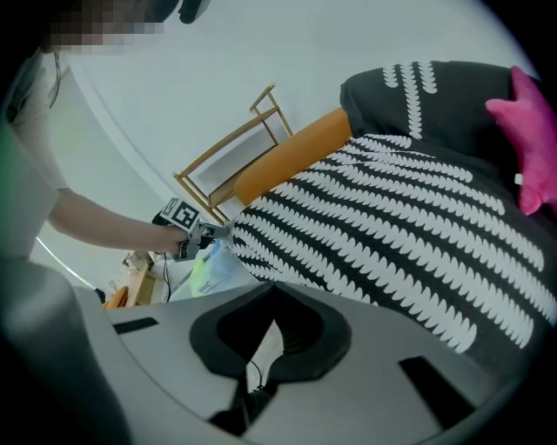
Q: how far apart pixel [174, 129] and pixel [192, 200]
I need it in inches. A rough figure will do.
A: 21
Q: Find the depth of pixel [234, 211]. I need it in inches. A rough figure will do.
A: 42
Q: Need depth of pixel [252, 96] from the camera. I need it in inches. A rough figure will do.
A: 31
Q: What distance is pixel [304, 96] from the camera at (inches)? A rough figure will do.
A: 24
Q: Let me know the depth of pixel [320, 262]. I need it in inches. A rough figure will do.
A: 9
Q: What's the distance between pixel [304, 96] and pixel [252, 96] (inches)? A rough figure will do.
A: 17
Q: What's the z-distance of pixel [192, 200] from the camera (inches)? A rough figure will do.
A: 35
